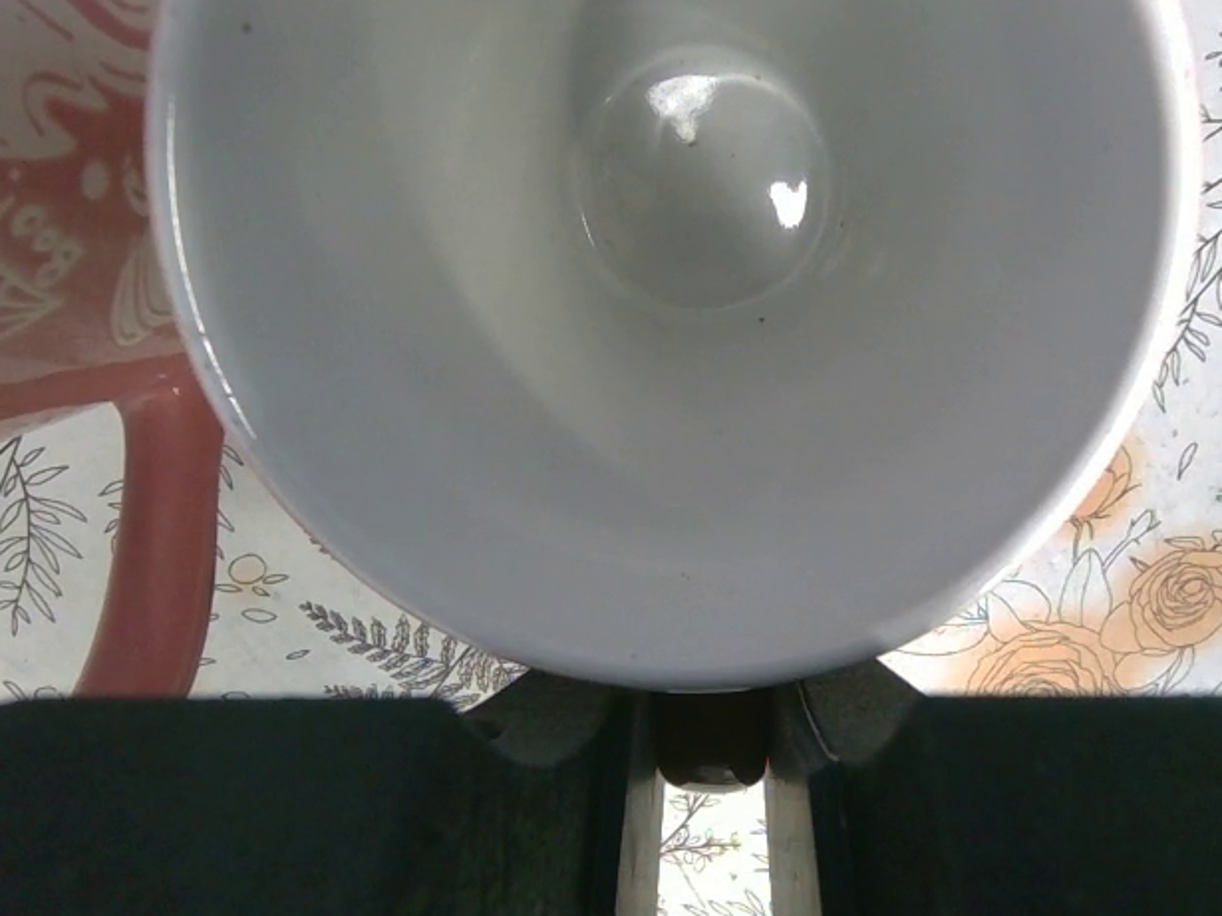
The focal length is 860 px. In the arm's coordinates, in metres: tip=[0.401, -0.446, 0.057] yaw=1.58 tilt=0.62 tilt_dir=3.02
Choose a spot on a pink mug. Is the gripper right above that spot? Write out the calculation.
Pink mug: at (30, 318)
Where the gripper would land: (720, 563)
Gap right in the image ≈ -0.069 m
Gap up in the image ≈ 0.049 m
Image right, in the arm's axes = (cos(yaw), sin(yaw)) = (cos(1.58), sin(1.58)) = (-0.009, 1.000)
Image up, in the arm's axes = (-sin(yaw), cos(yaw)) = (-1.000, -0.009)
Move = gap right × image right + gap up × image up = -0.069 × (-0.009, 1.000) + 0.049 × (-1.000, -0.009) = (-0.048, -0.069) m
New position = tip + move = (0.401, -0.446) + (-0.048, -0.069) = (0.353, -0.515) m
Length of the move = √((-0.048)² + (-0.069)²) = 0.084 m
Lined up (within 0.02 m)? 0.084 ≥ 0.02, so no
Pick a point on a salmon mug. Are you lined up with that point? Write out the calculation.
Salmon mug: at (650, 247)
Where the gripper would land: (720, 563)
Gap right in the image ≈ -0.011 m
Gap up in the image ≈ 0.053 m
Image right, in the arm's axes = (cos(yaw), sin(yaw)) = (cos(1.58), sin(1.58)) = (-0.009, 1.000)
Image up, in the arm's axes = (-sin(yaw), cos(yaw)) = (-1.000, -0.009)
Move = gap right × image right + gap up × image up = -0.011 × (-0.009, 1.000) + 0.053 × (-1.000, -0.009) = (-0.053, -0.011) m
New position = tip + move = (0.401, -0.446) + (-0.053, -0.011) = (0.348, -0.457) m
Length of the move = √((-0.053)² + (-0.011)²) = 0.054 m
Lined up (within 0.02 m)? 0.054 ≥ 0.02, so no
